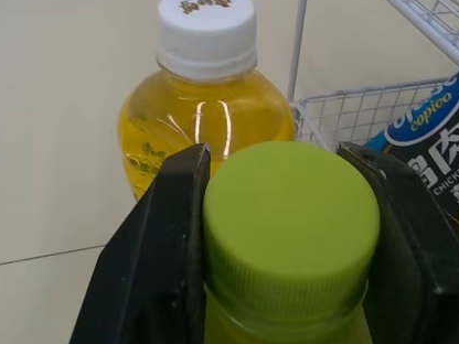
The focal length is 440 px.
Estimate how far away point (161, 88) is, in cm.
14.0
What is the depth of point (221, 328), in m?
0.077
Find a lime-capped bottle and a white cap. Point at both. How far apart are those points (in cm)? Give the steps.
Lime-capped bottle: pixel (290, 221), depth ≈ 6.9 cm
White cap: pixel (207, 36), depth ≈ 11.7 cm
Offset across the image ≈ 4.1 cm
Depth offset = 11.7 - 6.9 = 4.8 cm
Straight-line distance = sqrt(offset across the image^2 + depth offset^2) = sqrt(4.1^2 + 4.8^2) = 6.3 cm
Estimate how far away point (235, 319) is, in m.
0.073
